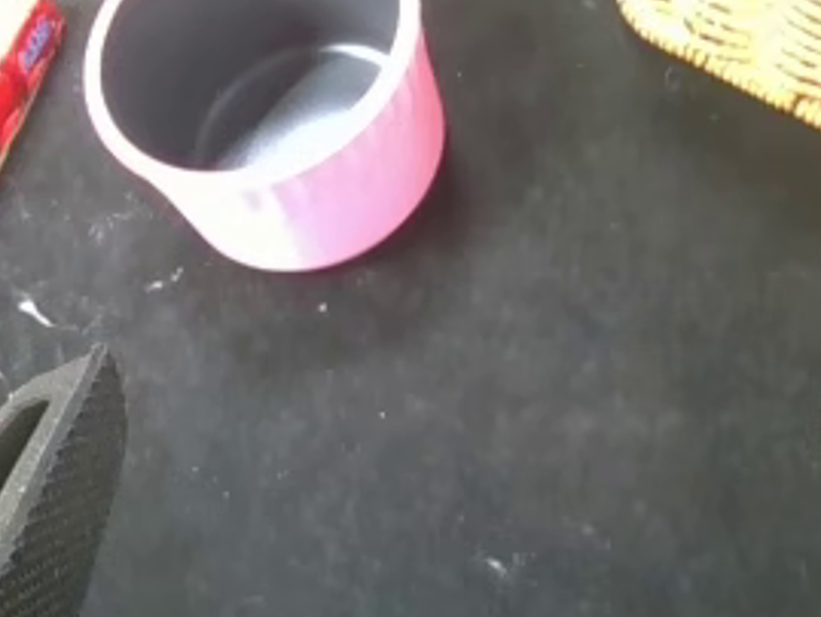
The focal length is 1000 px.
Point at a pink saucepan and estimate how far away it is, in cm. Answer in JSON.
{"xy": [254, 68], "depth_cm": 30.1}
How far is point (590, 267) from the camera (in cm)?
26.3
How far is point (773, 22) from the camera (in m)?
0.242
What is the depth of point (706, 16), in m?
0.256
